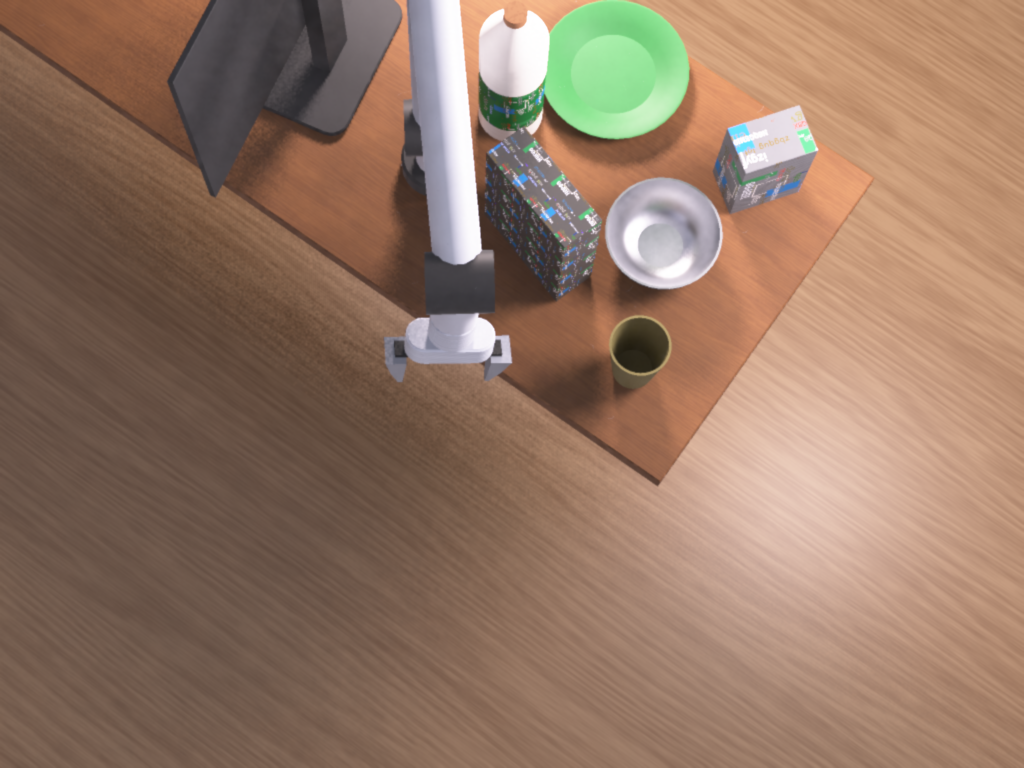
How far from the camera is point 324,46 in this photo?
2.522m

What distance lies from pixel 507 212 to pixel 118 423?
1.094m

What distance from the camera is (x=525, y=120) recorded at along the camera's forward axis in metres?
2.531

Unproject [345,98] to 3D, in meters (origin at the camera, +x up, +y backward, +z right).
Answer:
(0.391, -2.595, -0.228)

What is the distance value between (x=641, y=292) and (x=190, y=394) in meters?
1.047

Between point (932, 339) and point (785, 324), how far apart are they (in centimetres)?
26.0

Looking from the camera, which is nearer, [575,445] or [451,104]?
[451,104]

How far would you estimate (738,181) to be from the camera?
247.2 cm

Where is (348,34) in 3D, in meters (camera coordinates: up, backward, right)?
(0.483, -2.619, -0.226)

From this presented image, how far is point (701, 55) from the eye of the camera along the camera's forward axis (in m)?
3.461

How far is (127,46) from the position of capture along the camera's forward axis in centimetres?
261.8

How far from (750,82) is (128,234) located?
1.153 m

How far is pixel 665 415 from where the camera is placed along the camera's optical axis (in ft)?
8.207

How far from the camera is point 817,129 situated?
3.430 meters

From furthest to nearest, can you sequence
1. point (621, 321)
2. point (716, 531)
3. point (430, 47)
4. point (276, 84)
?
1. point (716, 531)
2. point (276, 84)
3. point (621, 321)
4. point (430, 47)

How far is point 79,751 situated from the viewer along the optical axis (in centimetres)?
312.2

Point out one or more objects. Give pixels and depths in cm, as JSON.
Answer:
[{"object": "box", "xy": [540, 213], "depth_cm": 233.0}]

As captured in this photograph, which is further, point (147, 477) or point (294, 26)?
point (147, 477)
